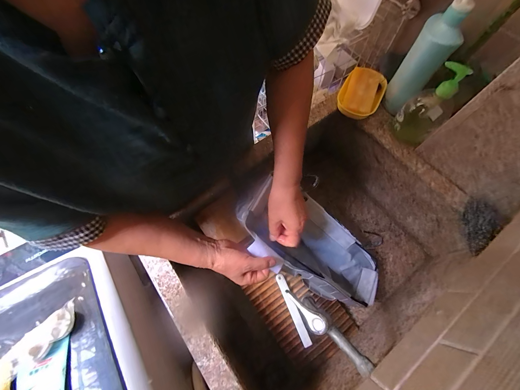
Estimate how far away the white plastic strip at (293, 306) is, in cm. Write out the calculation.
Opposite edges: (278, 274), (308, 347)
Physical span ≈ 18.7 cm
Span in pixels = sqrt((308 - 278)^2 + (347 - 274)^2) = 79 px
Focal length ≈ 220 px
Depth = focal length * physical span / span in pixels = 220 * 18.7 / 79 = 52.1 cm
